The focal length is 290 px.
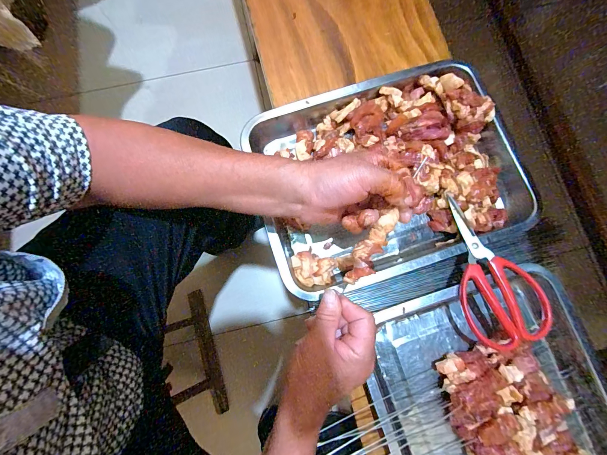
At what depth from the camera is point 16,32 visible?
1.224 ft

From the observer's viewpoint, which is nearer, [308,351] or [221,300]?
[308,351]

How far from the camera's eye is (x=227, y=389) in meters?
0.730

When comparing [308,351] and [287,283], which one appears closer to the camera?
[308,351]

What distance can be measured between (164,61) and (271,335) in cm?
94.4

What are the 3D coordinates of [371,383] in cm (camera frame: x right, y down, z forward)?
(7.9, 18.2, 33.2)

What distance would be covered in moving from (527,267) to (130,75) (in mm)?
1155

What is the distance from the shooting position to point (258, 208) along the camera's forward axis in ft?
0.910

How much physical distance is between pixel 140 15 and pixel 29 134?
3.472ft

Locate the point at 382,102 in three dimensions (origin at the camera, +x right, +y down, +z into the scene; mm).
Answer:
(113, -180, 411)

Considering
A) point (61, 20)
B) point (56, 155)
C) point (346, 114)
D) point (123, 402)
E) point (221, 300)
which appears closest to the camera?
point (56, 155)

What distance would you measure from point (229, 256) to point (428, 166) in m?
0.572

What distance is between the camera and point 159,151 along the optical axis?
0.262 m

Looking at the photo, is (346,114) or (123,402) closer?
(123,402)

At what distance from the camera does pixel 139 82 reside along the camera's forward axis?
2.993ft

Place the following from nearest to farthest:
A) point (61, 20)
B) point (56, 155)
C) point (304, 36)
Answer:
point (56, 155) → point (304, 36) → point (61, 20)

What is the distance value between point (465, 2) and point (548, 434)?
122.4 centimetres

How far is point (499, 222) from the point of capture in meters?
0.375

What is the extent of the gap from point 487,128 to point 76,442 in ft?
1.923

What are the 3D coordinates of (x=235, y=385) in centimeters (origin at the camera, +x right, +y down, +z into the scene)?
(-17.6, 40.8, 73.4)

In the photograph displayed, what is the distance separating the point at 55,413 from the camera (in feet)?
0.743

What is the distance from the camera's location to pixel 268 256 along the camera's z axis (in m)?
0.806

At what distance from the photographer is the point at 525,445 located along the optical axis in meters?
0.321
